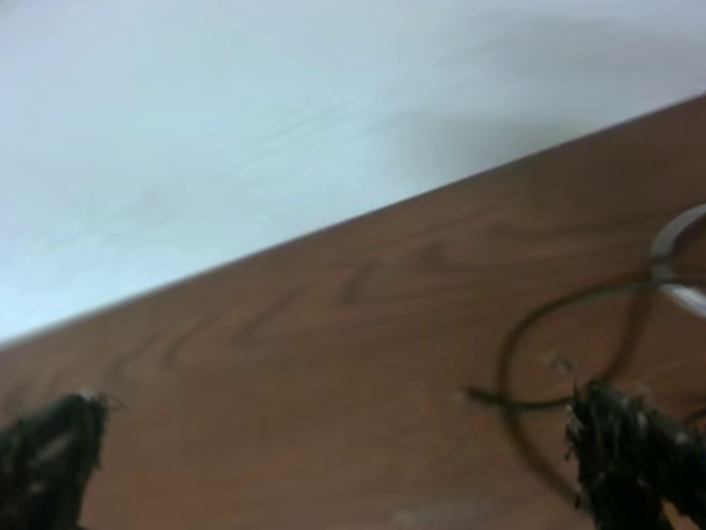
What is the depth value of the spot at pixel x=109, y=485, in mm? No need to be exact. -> Roughly 520 millimetres
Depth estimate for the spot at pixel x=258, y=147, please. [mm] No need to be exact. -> Roughly 448 millimetres
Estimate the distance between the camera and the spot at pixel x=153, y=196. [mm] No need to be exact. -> Roughly 488 millimetres
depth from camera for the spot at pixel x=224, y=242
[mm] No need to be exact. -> Roughly 569 millimetres
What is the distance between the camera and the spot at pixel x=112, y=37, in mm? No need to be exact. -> Roughly 340 millimetres
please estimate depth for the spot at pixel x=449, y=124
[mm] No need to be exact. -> Roughly 453 millimetres
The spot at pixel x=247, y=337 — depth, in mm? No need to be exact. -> Roughly 537 millimetres
